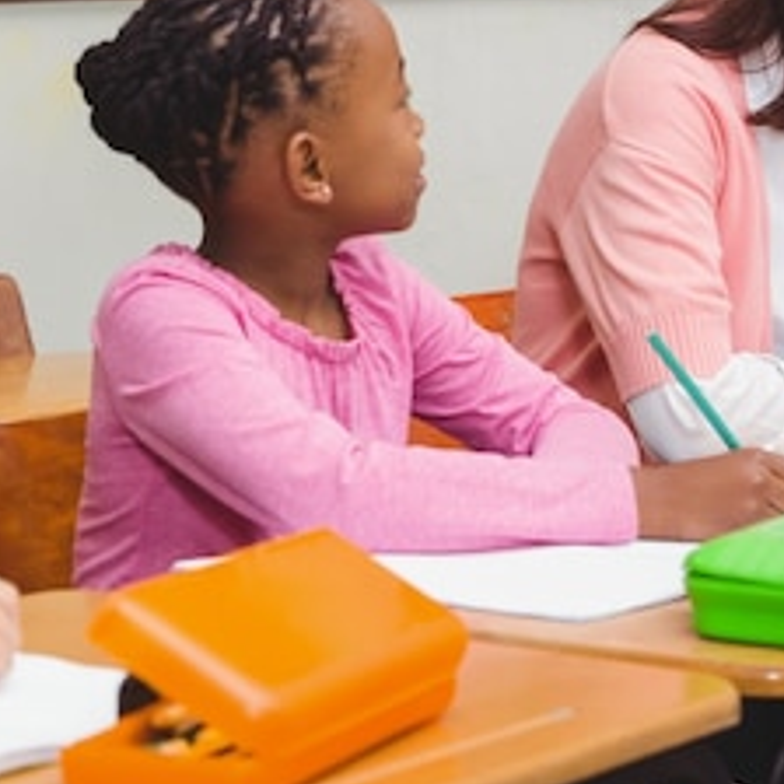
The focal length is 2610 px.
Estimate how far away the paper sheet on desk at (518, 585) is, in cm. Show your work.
Opposite edges: (382, 563), (694, 547)
Real size ≈ 18.4 cm
Size in the image = √((694 - 382)² + (563 - 547)²) = 312 px
Distance from the camera = focal length · real size / size in the image = 2610 · 18.4 / 312 = 153.9 cm
